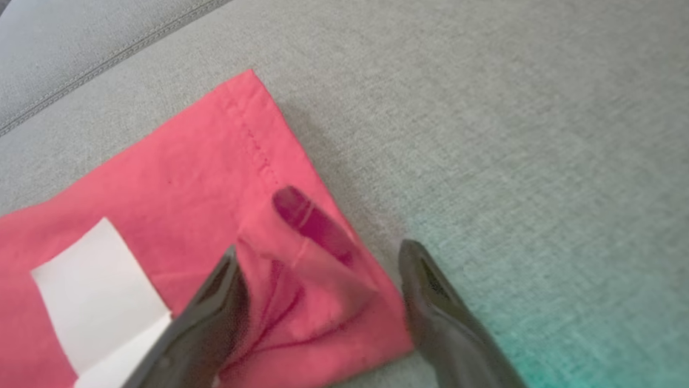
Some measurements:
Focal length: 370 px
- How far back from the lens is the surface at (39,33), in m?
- 0.433 metres
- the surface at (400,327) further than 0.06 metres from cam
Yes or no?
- Yes
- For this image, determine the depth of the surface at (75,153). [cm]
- 17.4 centimetres
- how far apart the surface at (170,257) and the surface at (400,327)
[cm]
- 6.6 centimetres
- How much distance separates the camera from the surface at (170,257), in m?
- 0.100 metres
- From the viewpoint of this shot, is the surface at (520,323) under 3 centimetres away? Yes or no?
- No
